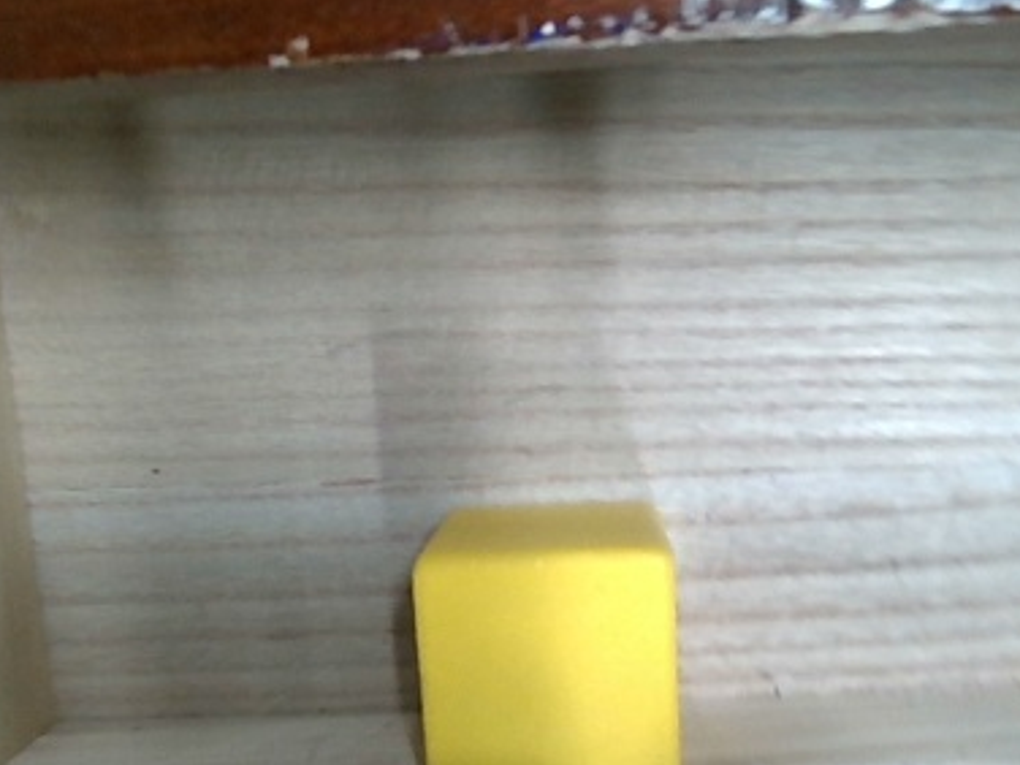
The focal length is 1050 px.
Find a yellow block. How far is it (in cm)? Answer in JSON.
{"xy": [543, 603], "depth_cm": 19.6}
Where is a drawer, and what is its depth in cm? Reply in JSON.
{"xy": [1007, 345], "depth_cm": 23.5}
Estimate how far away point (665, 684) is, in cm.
19.9
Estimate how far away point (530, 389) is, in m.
0.235
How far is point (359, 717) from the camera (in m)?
0.245
